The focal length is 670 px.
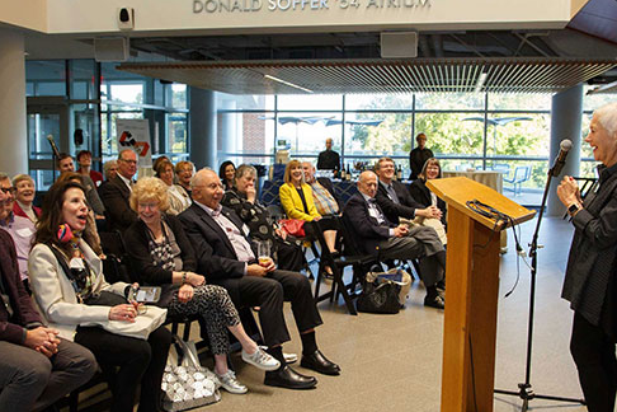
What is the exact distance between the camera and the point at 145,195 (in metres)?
4.05

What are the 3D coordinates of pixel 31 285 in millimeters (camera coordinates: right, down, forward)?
(-1398, 400, 3310)

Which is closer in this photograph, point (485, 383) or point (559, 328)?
point (485, 383)

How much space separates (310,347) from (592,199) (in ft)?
6.97

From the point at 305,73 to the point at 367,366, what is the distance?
756 cm

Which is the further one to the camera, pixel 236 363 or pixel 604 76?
pixel 604 76

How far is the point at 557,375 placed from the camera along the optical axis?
452cm

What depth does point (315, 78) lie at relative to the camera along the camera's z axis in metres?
12.1

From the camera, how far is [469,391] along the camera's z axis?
131 inches

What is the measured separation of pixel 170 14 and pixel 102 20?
3.13ft

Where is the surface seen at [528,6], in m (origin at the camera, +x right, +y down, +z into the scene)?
(2.50, -2.26, 7.71)

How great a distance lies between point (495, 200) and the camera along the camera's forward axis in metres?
3.28

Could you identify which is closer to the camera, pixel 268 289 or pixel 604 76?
pixel 268 289

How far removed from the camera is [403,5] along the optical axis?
8089 millimetres

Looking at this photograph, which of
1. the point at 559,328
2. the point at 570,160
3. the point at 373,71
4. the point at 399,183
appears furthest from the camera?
the point at 570,160

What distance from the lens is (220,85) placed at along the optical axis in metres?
14.2

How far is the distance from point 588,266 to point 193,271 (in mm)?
2381

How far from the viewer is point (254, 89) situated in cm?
1510

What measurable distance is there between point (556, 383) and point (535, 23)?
15.8 ft

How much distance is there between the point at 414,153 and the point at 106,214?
20.9 feet

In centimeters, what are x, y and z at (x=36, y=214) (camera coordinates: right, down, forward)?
(-236, 7, 571)

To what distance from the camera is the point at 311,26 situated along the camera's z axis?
27.5ft

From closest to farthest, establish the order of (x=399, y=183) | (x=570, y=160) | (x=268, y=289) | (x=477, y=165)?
1. (x=268, y=289)
2. (x=399, y=183)
3. (x=570, y=160)
4. (x=477, y=165)
